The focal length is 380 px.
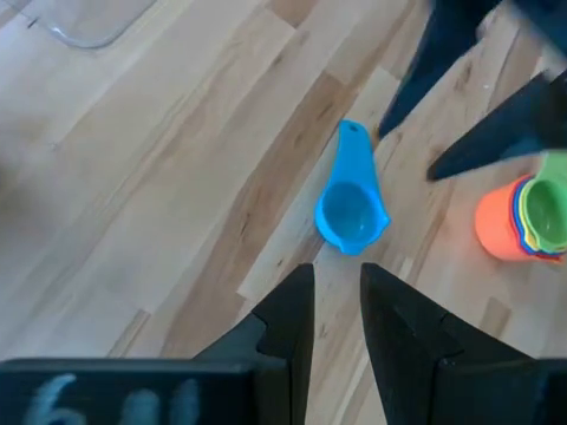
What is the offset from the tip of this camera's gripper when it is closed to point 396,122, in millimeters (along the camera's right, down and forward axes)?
(40, -66, 81)

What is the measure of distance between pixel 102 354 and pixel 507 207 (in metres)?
0.36

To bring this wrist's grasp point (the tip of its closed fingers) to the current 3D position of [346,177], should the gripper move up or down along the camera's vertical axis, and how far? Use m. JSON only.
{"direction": "up", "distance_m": 0.050}

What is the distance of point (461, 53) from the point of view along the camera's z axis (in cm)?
15.3

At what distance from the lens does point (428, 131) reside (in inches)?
15.96

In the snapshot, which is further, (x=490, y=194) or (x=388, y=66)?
(x=388, y=66)

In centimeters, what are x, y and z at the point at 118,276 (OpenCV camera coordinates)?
(-12.4, 4.9, 29.6)

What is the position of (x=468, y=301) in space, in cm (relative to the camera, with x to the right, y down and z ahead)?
(18.7, 9.0, 37.3)

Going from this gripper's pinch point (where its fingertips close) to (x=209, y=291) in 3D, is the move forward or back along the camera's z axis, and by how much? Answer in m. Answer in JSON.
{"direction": "forward", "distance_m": 0.203}

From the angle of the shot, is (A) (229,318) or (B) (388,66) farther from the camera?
(B) (388,66)

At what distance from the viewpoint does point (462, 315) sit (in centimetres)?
36.8

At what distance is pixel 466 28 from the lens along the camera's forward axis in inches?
5.65

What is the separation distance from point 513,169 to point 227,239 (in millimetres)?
337

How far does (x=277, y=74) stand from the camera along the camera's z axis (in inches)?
14.56

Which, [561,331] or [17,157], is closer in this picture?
[17,157]

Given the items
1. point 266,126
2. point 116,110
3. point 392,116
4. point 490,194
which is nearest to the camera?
point 392,116

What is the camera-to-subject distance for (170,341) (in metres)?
0.30

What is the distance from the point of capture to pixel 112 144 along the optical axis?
0.32 metres

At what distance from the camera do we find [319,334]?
0.33m

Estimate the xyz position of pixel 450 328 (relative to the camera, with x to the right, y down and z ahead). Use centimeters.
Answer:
(3.0, 2.1, 6.7)

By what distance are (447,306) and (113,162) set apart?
12.93 inches

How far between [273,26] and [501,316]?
0.38 meters

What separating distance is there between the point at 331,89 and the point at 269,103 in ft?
0.22

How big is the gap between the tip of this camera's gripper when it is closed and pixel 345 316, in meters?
0.24

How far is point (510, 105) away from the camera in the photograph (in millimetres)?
183

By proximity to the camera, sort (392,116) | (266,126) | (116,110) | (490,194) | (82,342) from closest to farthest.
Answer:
(392,116) → (82,342) → (116,110) → (266,126) → (490,194)

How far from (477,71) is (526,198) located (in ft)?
0.63
